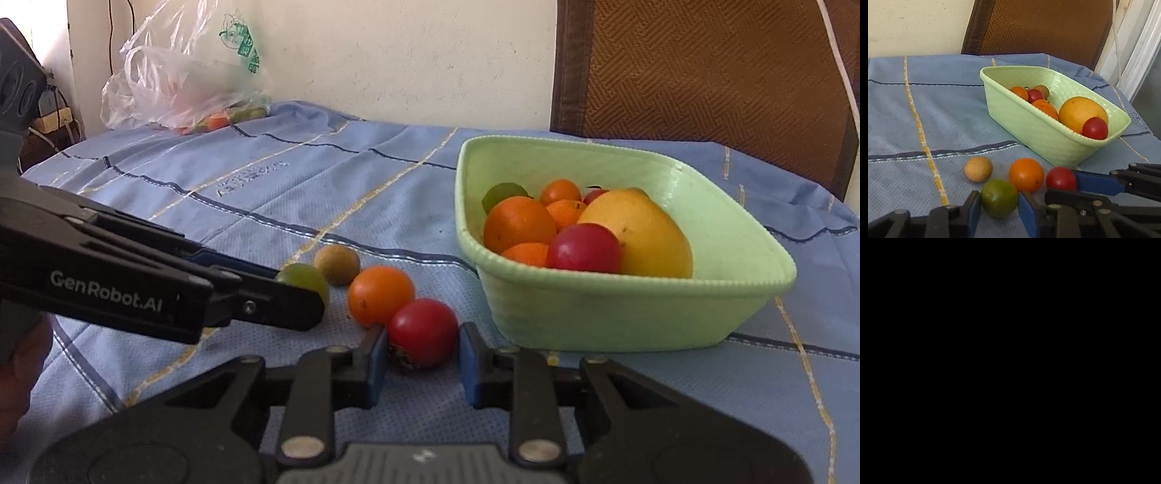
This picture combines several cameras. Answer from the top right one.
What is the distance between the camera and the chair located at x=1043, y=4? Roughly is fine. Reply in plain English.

The camera is separated from the chair located at x=1043, y=4 by 425 millimeters.

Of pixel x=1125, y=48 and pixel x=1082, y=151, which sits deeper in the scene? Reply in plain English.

Between pixel x=1125, y=48 and pixel x=1082, y=151, the object deeper in the scene is pixel x=1125, y=48.

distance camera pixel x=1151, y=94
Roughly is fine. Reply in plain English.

From the viewpoint of this photo, pixel x=1151, y=94 is 543 millimeters away.

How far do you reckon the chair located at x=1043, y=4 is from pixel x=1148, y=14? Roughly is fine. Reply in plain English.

Going straight from the chair located at x=1043, y=4 to pixel x=1148, y=14 covers 354 millimeters.

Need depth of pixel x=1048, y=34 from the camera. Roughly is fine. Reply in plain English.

From where the picture was taken, pixel x=1048, y=34 is about 478 millimeters away.

